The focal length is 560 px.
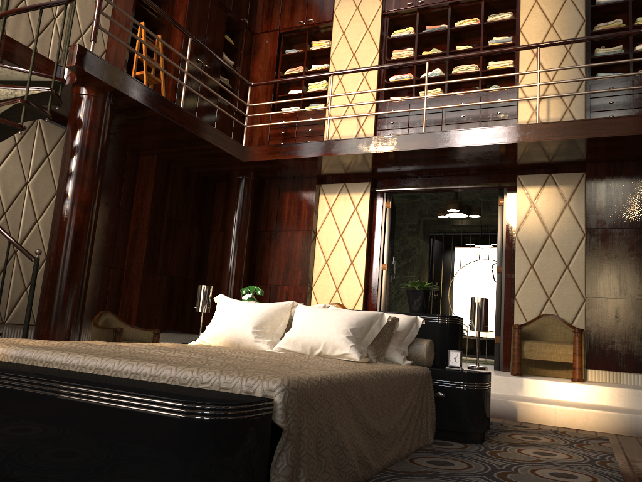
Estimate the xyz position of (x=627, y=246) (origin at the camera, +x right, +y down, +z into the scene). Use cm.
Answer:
(264, 5, 478)

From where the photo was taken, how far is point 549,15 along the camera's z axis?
5.51 meters

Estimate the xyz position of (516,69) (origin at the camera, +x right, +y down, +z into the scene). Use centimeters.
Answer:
(200, -175, 568)

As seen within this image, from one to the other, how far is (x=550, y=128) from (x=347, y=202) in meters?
2.24

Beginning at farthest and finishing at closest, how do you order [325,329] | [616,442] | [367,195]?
[367,195] → [616,442] → [325,329]

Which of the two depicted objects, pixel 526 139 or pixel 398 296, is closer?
pixel 526 139

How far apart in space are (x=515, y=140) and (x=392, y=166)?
129cm

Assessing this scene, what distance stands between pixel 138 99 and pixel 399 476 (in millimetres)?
3567

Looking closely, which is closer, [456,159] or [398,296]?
[456,159]

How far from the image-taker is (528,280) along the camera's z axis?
515 cm

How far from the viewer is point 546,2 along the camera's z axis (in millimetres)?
5549

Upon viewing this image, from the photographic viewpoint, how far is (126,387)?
1443mm

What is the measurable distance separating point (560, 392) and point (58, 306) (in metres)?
3.75

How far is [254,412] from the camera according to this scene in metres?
1.37

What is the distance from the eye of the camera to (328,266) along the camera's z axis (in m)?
6.04

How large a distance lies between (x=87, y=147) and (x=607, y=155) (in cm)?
428

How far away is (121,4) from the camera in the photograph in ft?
18.1

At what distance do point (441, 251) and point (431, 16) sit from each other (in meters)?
2.97

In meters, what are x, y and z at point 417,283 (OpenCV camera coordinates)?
(0.58, 0.26, 3.36)

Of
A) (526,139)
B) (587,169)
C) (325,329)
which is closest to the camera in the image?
(325,329)

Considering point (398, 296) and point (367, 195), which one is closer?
point (367, 195)

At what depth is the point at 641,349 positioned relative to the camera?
461 cm

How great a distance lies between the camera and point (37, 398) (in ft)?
4.87
